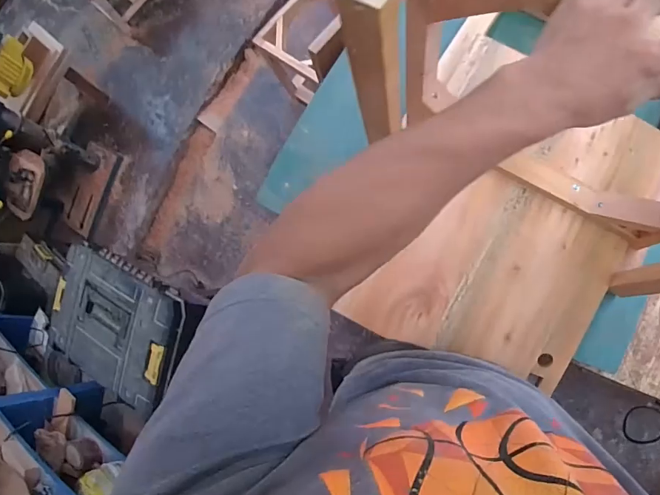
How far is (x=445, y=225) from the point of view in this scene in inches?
26.37

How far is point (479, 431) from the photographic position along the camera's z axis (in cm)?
33.0

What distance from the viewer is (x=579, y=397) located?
59.76 inches

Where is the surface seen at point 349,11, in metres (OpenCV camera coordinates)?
(0.005, -0.170, 0.303)

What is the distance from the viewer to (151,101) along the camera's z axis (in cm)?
190.6

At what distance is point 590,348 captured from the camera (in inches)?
25.59

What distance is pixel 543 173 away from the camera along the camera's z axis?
2.011ft

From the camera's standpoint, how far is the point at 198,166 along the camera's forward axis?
6.046 ft

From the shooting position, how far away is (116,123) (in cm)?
192.3

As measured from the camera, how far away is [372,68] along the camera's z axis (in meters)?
0.370

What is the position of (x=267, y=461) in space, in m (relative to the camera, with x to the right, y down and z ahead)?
(-0.037, 0.103, 0.206)

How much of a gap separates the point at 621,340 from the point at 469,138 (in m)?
0.582

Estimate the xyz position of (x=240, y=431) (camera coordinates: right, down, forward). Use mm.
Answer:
(-49, 89, 211)
